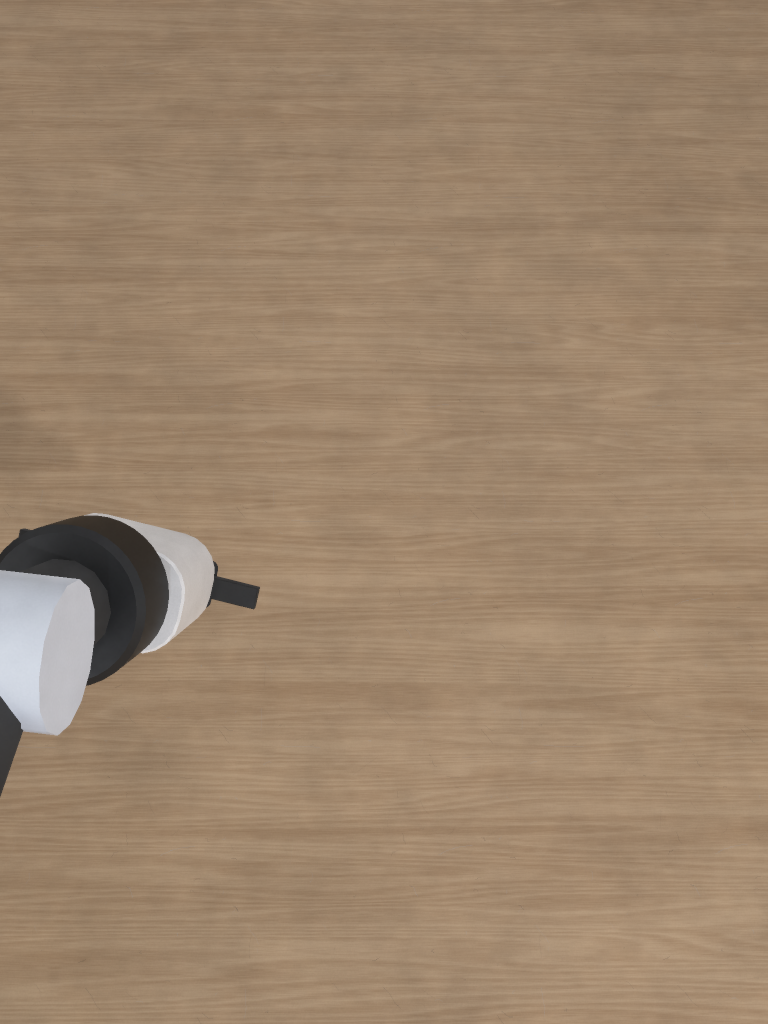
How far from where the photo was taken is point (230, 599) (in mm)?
536

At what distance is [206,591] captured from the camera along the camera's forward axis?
1.713ft

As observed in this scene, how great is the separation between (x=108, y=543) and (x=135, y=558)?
0.045 ft

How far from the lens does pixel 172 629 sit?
1.564 feet

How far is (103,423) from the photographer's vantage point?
0.830 m

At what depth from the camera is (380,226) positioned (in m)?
0.947

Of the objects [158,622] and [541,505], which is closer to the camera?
[158,622]

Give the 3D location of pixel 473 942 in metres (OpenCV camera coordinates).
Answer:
(0.053, 0.255, 0.634)

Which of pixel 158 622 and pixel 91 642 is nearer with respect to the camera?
pixel 91 642

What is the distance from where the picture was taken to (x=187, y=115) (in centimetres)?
102.2

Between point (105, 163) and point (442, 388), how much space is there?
0.398m

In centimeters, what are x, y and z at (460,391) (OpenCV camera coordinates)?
(6.1, -9.6, 85.1)

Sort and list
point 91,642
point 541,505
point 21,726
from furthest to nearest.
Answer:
point 541,505, point 91,642, point 21,726

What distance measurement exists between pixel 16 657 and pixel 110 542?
0.331 feet

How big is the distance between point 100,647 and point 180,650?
0.297 metres

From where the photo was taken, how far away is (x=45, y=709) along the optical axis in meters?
0.348

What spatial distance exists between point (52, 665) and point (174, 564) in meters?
0.128

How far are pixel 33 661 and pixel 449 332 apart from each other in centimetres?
60.1

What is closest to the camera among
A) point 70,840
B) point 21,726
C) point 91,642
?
point 21,726

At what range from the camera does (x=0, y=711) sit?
34.1 centimetres

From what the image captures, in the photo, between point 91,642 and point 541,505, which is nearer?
point 91,642

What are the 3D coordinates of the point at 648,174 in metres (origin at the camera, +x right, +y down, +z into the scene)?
(0.244, -0.311, 0.988)

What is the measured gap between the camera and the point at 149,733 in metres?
0.699
